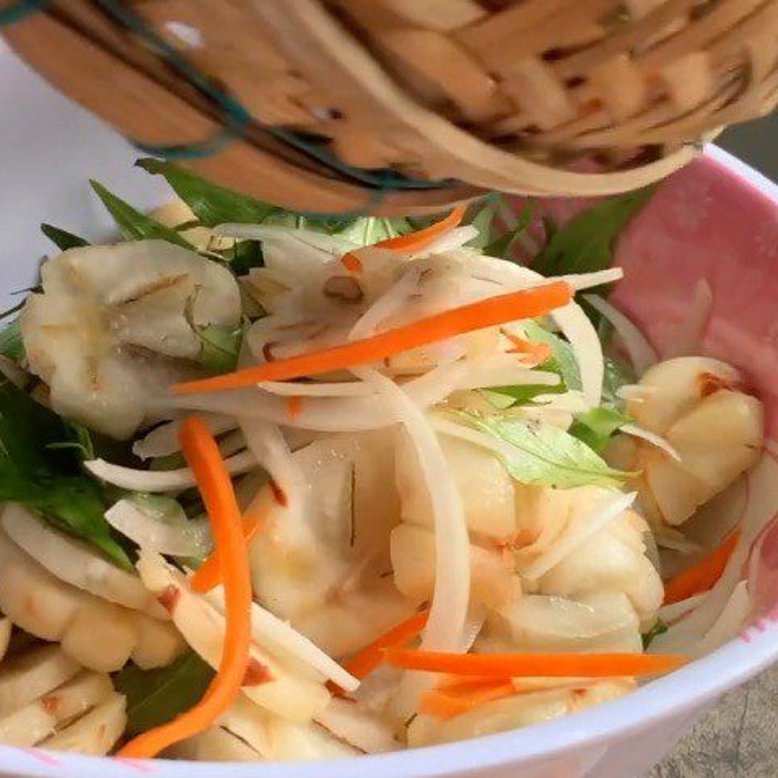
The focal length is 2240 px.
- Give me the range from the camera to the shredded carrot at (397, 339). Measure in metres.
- I'd estimate 0.43 m.
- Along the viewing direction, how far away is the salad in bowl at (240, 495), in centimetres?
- I'd say 44 cm.
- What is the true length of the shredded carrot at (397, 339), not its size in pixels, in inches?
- Approximately 3 in.
